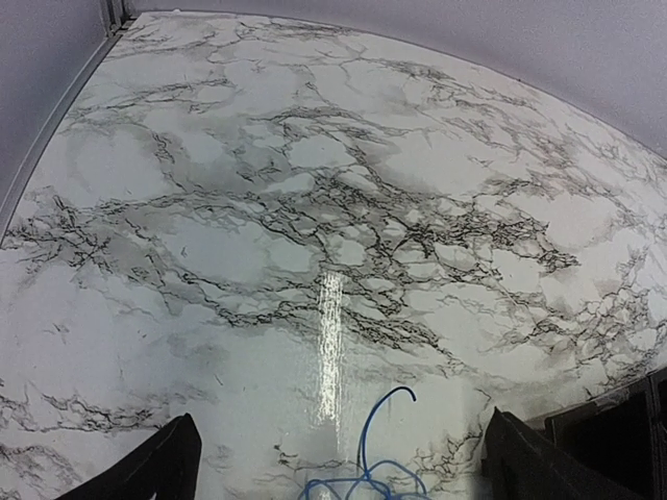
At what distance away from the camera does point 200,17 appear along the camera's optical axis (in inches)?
14.29

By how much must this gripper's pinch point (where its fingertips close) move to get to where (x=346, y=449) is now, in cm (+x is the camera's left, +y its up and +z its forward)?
(-0.3, -6.9, 10.8)

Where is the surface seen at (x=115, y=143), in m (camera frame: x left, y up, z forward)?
(0.200, 0.101, 0.258)

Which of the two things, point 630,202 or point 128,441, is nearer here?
point 128,441

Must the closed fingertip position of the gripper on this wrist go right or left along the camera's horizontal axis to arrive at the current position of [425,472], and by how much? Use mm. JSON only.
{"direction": "right", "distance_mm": 57}

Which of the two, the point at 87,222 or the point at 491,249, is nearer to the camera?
the point at 87,222

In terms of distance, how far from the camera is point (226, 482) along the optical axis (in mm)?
176

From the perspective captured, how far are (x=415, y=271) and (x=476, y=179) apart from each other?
0.437 feet

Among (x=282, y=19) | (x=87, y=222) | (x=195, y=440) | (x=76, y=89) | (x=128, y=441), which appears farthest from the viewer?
(x=282, y=19)

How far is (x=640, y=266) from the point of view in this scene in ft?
1.145

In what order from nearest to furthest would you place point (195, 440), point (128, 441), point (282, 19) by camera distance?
point (195, 440)
point (128, 441)
point (282, 19)

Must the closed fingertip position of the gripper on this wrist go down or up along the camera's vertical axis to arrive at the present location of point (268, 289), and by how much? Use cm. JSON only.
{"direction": "up", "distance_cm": 3.1}

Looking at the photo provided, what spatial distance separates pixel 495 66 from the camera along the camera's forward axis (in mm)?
462

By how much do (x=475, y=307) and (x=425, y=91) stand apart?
262 mm

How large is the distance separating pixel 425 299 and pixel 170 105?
0.288m

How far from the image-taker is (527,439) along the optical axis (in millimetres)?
71

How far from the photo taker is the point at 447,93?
38.6cm

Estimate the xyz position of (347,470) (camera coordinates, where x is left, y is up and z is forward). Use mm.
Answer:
(-5, -135, 195)

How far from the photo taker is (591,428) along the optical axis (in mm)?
156

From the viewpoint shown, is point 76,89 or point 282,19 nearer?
point 76,89

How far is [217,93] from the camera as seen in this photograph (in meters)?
0.306

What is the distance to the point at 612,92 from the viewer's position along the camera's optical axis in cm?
46.7

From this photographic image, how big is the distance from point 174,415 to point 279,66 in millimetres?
344

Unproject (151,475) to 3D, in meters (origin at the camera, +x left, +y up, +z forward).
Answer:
(0.045, -0.053, 0.065)

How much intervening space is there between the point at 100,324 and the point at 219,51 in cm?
31.1

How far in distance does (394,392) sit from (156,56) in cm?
40.9

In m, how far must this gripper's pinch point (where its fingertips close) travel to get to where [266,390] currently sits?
0.128
